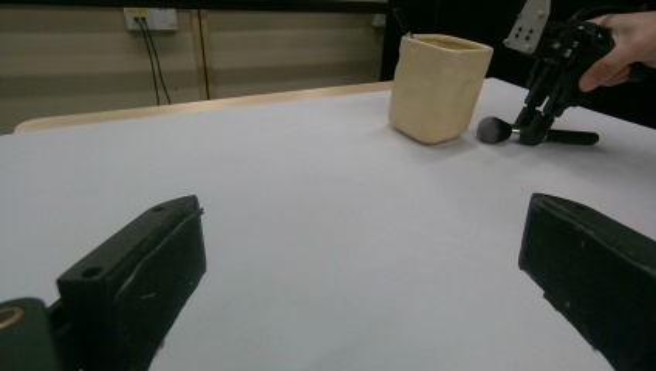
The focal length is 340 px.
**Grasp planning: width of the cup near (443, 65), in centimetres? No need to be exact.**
10

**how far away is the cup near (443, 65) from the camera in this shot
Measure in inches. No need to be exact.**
13

